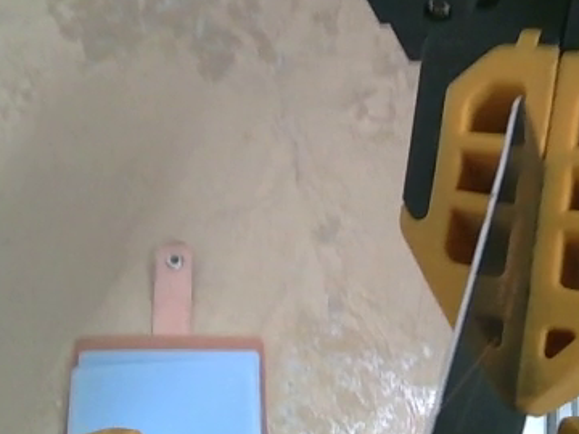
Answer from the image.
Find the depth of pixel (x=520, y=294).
roughly 4.0in
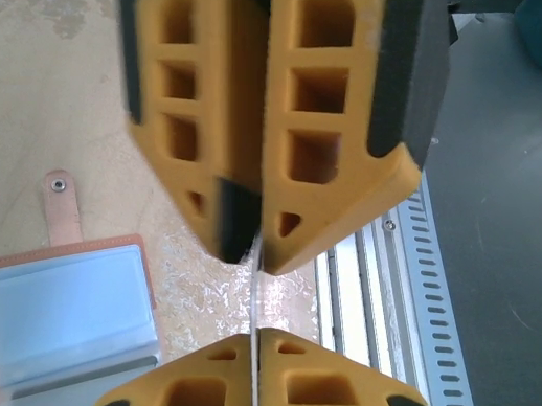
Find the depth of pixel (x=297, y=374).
roughly 2.8in
